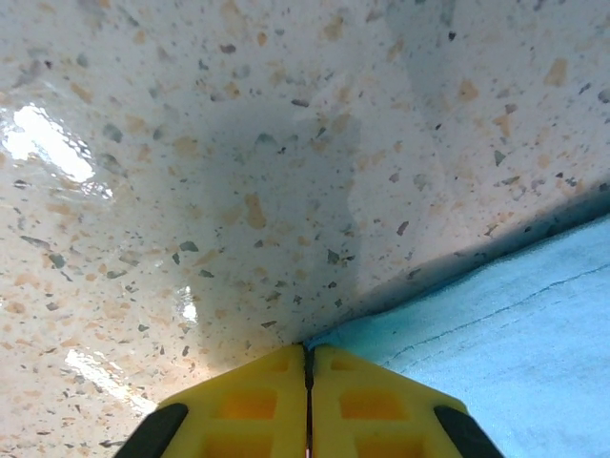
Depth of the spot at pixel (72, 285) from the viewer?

0.073 m

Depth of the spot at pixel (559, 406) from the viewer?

0.116 m

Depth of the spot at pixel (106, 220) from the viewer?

0.068 m

